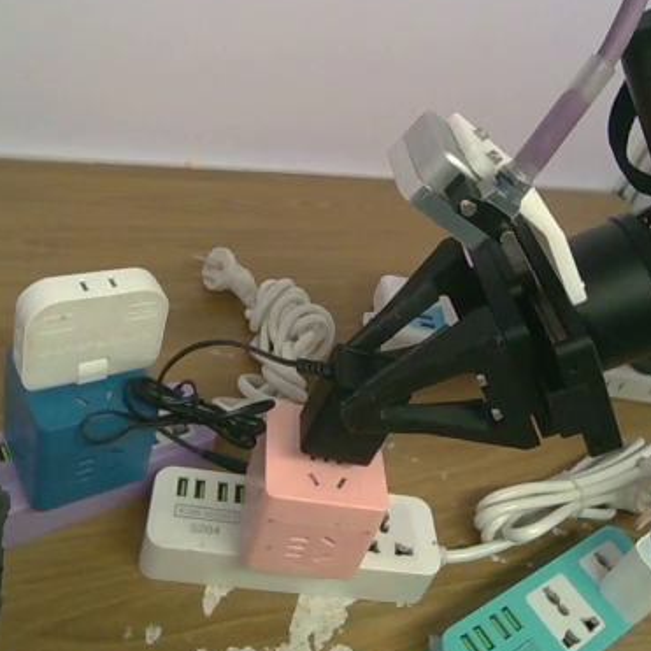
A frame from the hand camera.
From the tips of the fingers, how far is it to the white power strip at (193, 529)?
Distance is 28.0 centimeters.

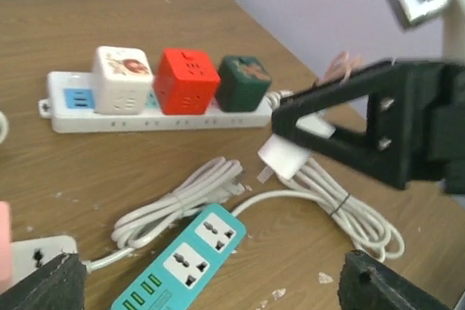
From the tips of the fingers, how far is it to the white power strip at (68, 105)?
Distance is 38.1 centimeters.

